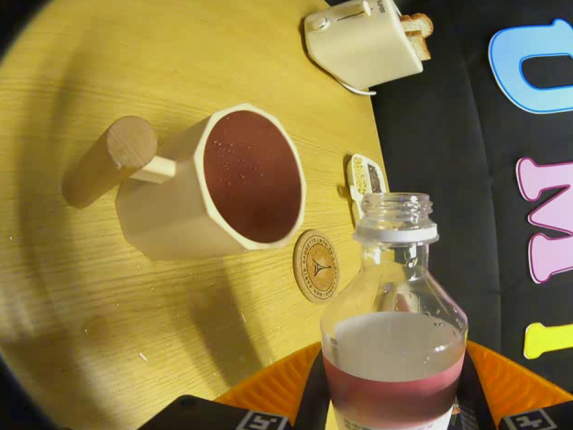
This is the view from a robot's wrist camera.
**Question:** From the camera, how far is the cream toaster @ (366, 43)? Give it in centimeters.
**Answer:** 37.5

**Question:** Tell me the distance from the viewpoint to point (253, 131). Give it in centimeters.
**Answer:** 14.5

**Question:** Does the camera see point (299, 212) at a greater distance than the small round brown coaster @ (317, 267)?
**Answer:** Nope.

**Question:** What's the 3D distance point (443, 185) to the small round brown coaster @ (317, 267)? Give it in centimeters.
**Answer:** 46.7

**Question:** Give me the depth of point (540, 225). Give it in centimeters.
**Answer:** 50.9

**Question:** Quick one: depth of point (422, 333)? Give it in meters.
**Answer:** 0.087

